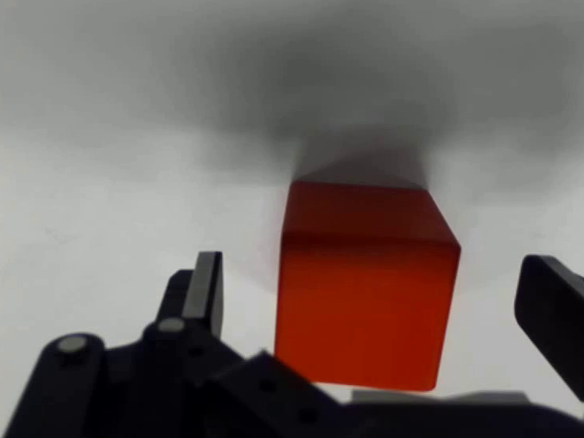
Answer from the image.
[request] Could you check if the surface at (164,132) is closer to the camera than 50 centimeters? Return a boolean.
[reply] true
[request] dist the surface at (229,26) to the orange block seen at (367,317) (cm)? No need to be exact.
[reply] 10
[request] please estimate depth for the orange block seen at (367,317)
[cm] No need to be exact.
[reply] 16
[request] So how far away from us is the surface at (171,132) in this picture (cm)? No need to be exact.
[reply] 19
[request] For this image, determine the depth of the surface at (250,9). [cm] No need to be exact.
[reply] 18
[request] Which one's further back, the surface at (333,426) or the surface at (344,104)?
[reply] surface at (344,104)
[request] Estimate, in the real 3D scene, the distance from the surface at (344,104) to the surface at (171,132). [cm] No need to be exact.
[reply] 6
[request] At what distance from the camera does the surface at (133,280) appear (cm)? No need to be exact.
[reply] 22
